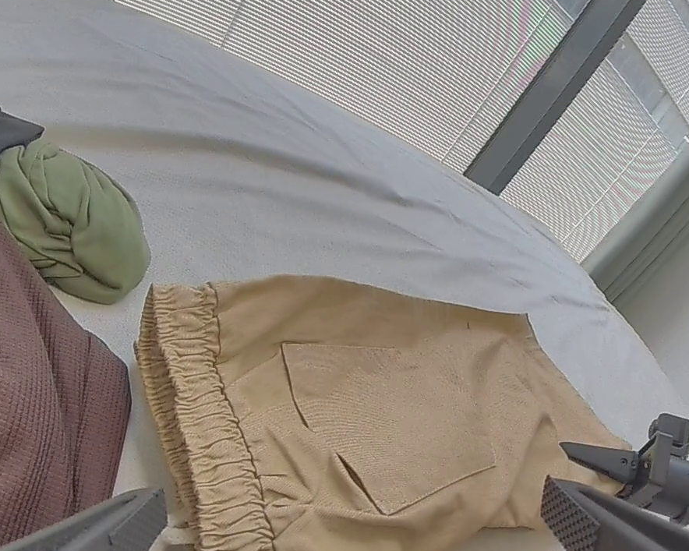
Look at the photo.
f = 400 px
Operator: is pixel (658, 32) more distant from the lens than pixel (64, 340)
Return a boolean.
Robot: True
Operator: Is pixel (387, 337) more remote from the camera than pixel (526, 70)? Return a boolean.
Robot: False
Operator: Work out how far pixel (583, 292) is from the camera's viewpoint.
Robot: 1032 mm.
Operator: What's the distance to pixel (290, 207) from the camera position?
Robot: 444 mm.
Operator: Distance between pixel (64, 340) and pixel (658, 32) please
Robot: 1884 mm.
Operator: what is distance of pixel (636, 71) to the camera
Robot: 1230 mm.
Operator: What distance separates pixel (636, 71) from pixel (526, 70)?
Robot: 455 mm.
